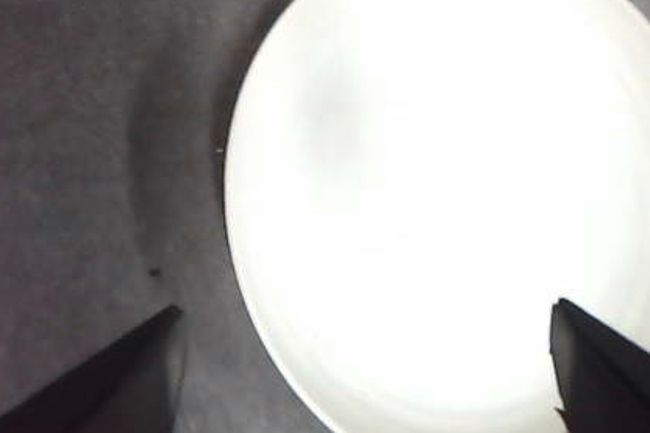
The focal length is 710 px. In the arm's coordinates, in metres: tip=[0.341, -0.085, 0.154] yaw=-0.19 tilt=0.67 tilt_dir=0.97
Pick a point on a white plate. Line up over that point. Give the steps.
White plate: at (472, 143)
Where the gripper would land: (268, 327)
Error right in the image ~ 0.084 m
Error up in the image ~ 0.072 m
Image right, in the arm's axes = (cos(yaw), sin(yaw)) = (cos(-0.19), sin(-0.19)) = (0.982, -0.189)
Image up, in the arm's axes = (-sin(yaw), cos(yaw)) = (0.189, 0.982)
Move = error right * image right + error up * image up = 0.084 * (0.982, -0.189) + 0.072 * (0.189, 0.982) = (0.096, 0.055) m
Target = tip + move = (0.341, -0.085) + (0.096, 0.055) = (0.437, -0.030) m
Length of the move = sqrt(0.096**2 + 0.055**2) = 0.111 m
Lined up before the move (within 0.02 m)? 0.111 >= 0.02, so no
